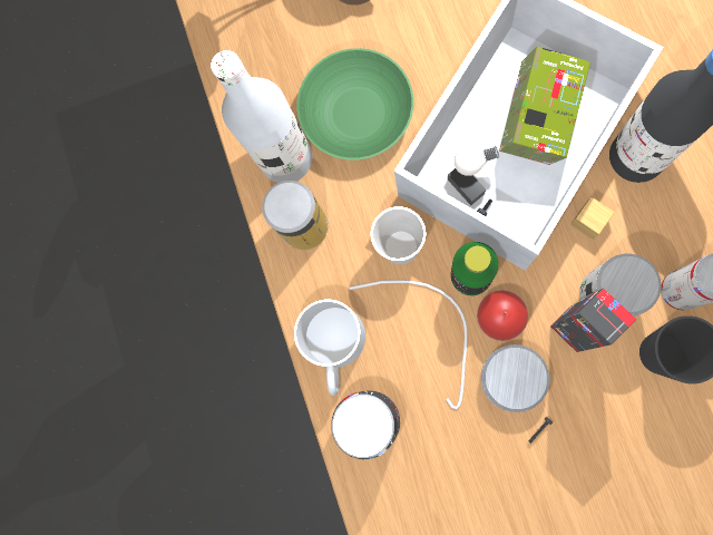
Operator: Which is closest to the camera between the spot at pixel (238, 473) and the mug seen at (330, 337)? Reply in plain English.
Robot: That's the mug seen at (330, 337).
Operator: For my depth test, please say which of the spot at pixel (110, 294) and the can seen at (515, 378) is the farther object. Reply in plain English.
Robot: The spot at pixel (110, 294) is more distant.
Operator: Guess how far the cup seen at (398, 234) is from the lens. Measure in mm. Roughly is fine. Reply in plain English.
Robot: The depth is 975 millimetres.
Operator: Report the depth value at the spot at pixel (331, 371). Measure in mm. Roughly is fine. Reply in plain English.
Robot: Roughly 891 millimetres from the viewpoint.
